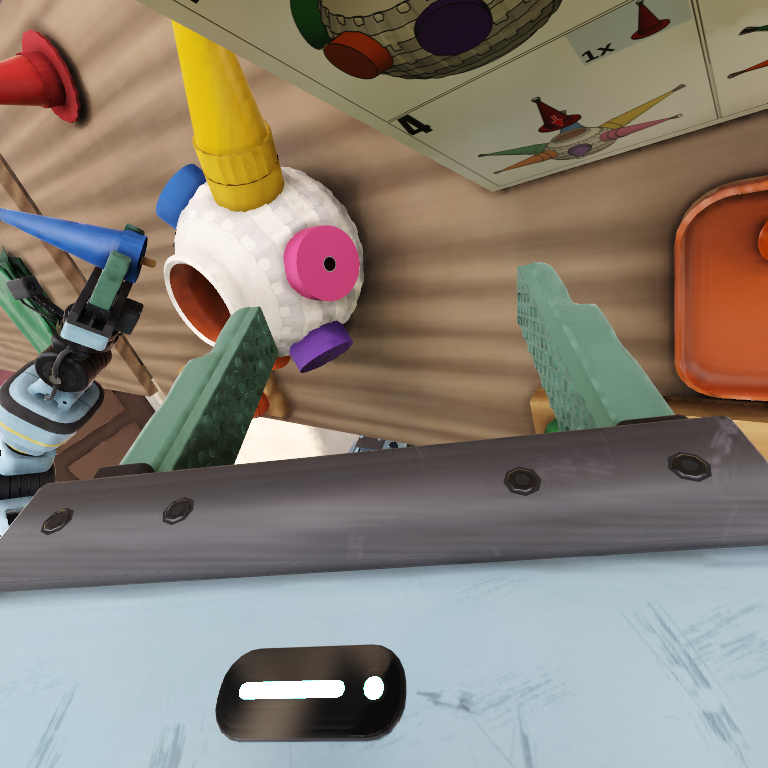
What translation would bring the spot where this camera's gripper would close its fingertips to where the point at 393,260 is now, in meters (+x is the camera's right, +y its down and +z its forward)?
(0.008, -0.101, 0.295)

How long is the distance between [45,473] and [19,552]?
2.860 ft

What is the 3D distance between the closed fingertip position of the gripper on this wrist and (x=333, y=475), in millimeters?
93

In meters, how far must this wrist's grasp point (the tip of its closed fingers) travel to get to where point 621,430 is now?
0.099

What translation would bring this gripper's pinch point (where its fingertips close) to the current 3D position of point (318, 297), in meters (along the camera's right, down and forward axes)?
(-0.055, -0.046, 0.208)

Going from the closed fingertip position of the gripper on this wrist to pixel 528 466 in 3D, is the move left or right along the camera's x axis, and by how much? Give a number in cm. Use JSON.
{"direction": "right", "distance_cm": 1.8}

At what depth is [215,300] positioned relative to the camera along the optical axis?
47.4 cm

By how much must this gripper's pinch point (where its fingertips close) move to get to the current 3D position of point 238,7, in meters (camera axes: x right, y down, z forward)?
(-0.053, -0.109, 0.005)

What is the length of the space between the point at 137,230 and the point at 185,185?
196 millimetres

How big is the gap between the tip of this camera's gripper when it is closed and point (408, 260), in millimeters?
302

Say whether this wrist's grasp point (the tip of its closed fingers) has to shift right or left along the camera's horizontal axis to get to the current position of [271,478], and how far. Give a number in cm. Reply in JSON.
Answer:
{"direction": "left", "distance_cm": 1.9}

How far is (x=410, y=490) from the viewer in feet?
0.201

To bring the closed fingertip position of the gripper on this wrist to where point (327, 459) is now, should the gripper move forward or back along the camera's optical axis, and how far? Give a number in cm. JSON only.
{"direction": "back", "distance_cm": 8.2}

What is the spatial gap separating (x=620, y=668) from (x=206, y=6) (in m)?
0.213

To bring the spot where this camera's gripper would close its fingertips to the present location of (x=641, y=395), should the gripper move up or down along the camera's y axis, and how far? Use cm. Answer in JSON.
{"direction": "down", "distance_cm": 2.7}

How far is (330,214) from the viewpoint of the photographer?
1.263 feet

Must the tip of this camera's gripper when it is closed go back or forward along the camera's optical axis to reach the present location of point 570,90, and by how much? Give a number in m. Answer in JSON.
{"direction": "forward", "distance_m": 0.064}

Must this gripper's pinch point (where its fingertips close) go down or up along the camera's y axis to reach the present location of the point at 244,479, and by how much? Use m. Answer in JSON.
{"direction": "down", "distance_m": 0.040}

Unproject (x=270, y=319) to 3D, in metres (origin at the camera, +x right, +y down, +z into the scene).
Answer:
(-0.098, -0.056, 0.381)

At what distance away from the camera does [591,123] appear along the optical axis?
0.247 meters
